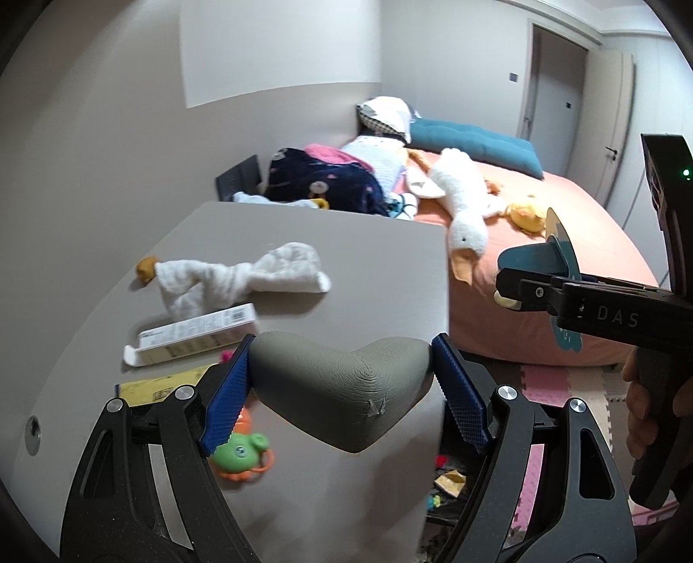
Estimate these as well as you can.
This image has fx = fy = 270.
Operator: What's the 3D distance pixel (419, 112) to the yellow plush duck located at (526, 214)? Roughly is fine. Use a full sentence.
Robot: Taking depth into account, pixel (419, 112) and the yellow plush duck located at (526, 214) are 2071 mm apart.
Operator: What's the 3D distance the white oblong carton located at (190, 340) to the grey heart-shaped foam corner guard located at (341, 389)? Roughly is fine. Use a full sentence.
Robot: Taking depth into account, the white oblong carton located at (190, 340) and the grey heart-shaped foam corner guard located at (341, 389) are 222 mm apart.
Operator: What's the 3D distance the orange beak located at (147, 270) to the yellow packet located at (156, 385)? Roughly is fine. Use a full sentence.
Robot: Taking depth into account, the orange beak located at (147, 270) and the yellow packet located at (156, 385) are 205 mm apart.
Operator: What's the 3D distance pixel (427, 86) to the green-and-orange plastic toy located at (241, 454)? Roughly is fine. Use a full sentence.
Robot: Taking depth into account, pixel (427, 86) and the green-and-orange plastic toy located at (241, 454) are 3060 mm apart.
